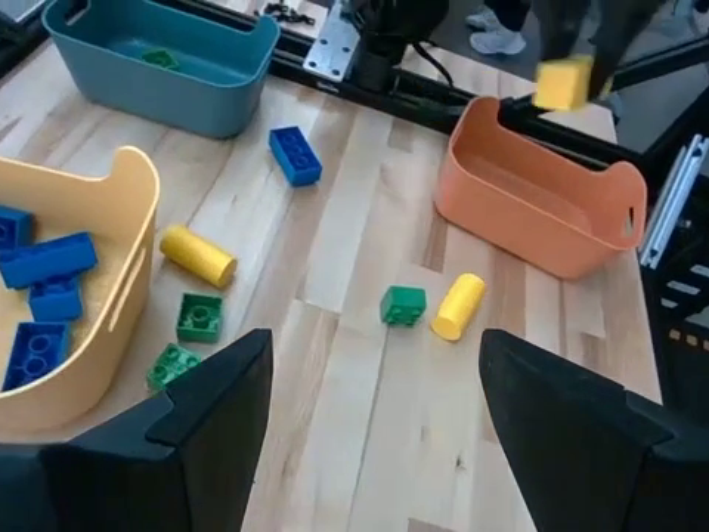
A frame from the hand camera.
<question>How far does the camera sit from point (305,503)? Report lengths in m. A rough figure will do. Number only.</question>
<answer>0.33</answer>
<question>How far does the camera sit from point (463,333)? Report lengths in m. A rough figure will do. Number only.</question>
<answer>0.44</answer>
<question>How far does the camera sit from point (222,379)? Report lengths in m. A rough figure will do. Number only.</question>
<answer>0.08</answer>
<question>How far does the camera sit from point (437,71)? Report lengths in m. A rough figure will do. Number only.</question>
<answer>0.67</answer>
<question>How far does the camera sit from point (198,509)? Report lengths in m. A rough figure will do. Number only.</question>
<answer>0.06</answer>
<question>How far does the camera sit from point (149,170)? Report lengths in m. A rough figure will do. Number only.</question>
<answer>0.31</answer>
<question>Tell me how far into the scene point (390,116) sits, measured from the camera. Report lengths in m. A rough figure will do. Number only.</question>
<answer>0.60</answer>
